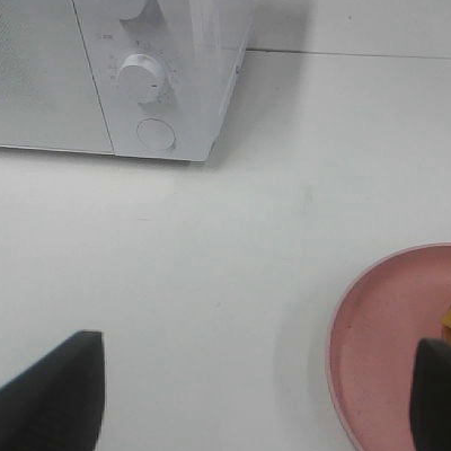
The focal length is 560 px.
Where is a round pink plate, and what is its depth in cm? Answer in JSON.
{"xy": [395, 307], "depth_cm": 42.0}
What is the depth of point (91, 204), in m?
0.518
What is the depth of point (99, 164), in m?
0.558
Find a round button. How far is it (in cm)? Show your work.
Location: (155, 132)
Opposite edges: (142, 120), (169, 148)
Size in pixels = √((169 − 142)² + (148 − 120)²) = 39 px
Actual size ≈ 3.5 cm
Distance = focal length × actual size ÷ size in pixels = 560 × 3.5 ÷ 39 = 50.3 cm
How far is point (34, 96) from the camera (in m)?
0.508
